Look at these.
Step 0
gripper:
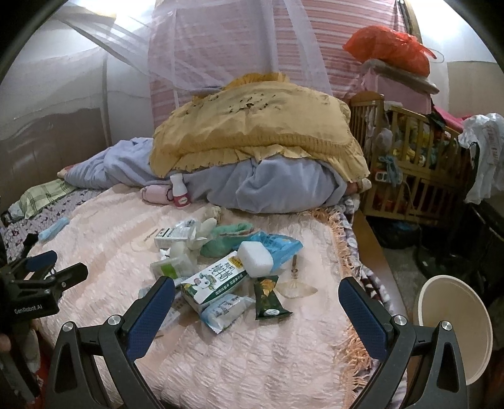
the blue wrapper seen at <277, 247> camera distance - 13.2 inches
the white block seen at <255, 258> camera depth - 11.6 inches
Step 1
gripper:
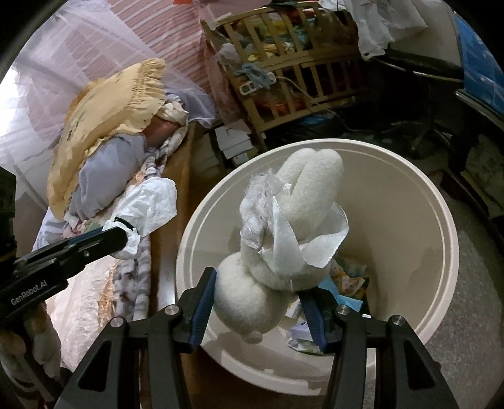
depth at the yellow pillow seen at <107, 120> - 13.0 inches
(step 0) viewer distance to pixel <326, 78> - 22.9 inches
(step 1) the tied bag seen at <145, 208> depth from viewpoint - 6.1 inches
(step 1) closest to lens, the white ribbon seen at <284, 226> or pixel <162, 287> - The white ribbon seen at <284, 226>
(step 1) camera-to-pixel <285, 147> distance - 9.4 inches
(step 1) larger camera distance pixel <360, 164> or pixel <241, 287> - Pixel <360, 164>
